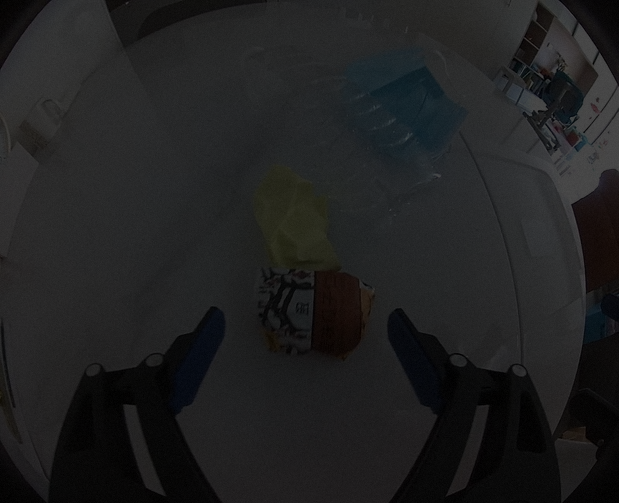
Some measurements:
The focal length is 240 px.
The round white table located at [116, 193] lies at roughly 7 inches from the camera.
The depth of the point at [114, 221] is 6 inches.
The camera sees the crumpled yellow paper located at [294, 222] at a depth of 5 inches.
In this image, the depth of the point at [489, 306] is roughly 5 inches.
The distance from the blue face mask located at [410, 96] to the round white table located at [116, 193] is 10 inches.
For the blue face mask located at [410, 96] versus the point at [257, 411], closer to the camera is the point at [257, 411].
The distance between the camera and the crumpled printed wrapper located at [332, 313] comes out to 5 inches.
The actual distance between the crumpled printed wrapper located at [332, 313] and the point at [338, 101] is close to 5 inches.
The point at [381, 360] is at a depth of 5 inches.
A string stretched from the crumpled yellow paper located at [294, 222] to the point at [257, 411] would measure 4 inches.
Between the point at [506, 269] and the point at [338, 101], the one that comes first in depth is the point at [338, 101].
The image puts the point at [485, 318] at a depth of 5 inches.
